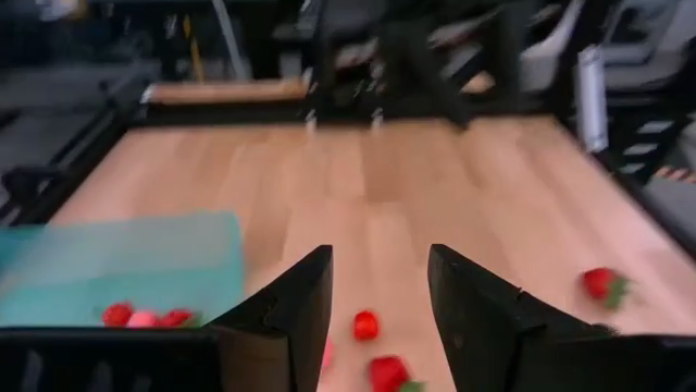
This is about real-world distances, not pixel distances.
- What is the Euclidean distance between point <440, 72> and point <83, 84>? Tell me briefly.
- Estimated: 342.5 cm.
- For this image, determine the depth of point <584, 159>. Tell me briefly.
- Looks like 50.1 cm.
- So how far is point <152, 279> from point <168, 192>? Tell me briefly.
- Somewhere around 14.6 cm.
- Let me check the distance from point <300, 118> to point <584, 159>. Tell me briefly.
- Just about 43.6 cm.
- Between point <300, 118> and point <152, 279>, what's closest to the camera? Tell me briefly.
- Should be point <152, 279>.
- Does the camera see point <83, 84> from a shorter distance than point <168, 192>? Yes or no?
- No.
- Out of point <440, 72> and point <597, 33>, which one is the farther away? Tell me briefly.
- Probably point <597, 33>.
